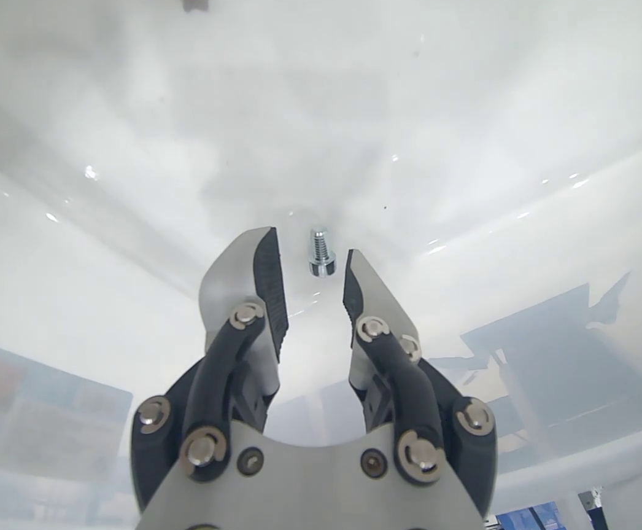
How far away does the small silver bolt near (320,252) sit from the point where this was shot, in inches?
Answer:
approximately 5.8 in
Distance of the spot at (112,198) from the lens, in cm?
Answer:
approximately 10.9 cm
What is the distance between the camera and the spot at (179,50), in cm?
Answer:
approximately 8.1 cm
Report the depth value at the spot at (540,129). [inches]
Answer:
approximately 4.6 in
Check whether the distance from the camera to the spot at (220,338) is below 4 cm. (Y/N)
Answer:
N
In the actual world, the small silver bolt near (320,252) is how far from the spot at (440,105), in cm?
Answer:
approximately 7.8 cm
